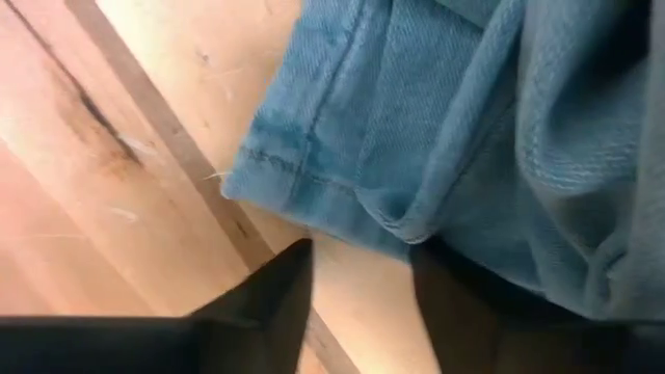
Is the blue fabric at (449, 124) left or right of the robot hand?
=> Right.
